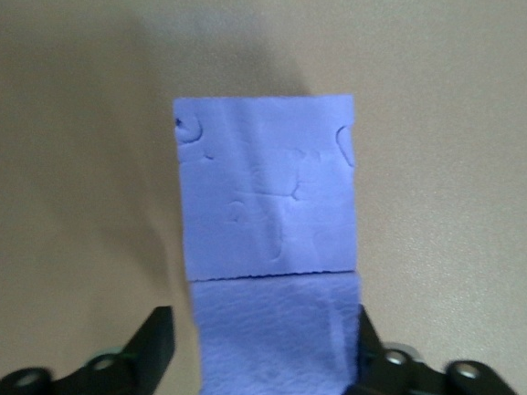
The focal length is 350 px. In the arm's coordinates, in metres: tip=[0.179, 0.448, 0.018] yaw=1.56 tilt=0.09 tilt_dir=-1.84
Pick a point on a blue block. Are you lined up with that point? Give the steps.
Blue block: pixel (278, 336)
Where the gripper would land: (260, 316)
Gap right in the picture ≈ 0.012 m
Gap up in the picture ≈ 0.012 m, ignoring height (the point only appears below the landing spot because of the viewpoint)
Picture right, in the arm's axes = (cos(yaw), sin(yaw)) = (cos(1.56), sin(1.56)) = (0.011, 1.000)
Picture up, in the arm's axes = (-sin(yaw), cos(yaw)) = (-1.000, 0.011)
Move = gap right * picture right + gap up * picture up = 0.012 * (0.011, 1.000) + 0.012 * (-1.000, 0.011) = (-0.012, 0.012) m
Goal = tip + move = (0.179, 0.448) + (-0.012, 0.012) = (0.167, 0.460) m
Distance to move = sqrt((-0.012)^2 + 0.012^2) = 0.017 m
Lined up (within 0.02 m)? 0.017 < 0.02, so yes
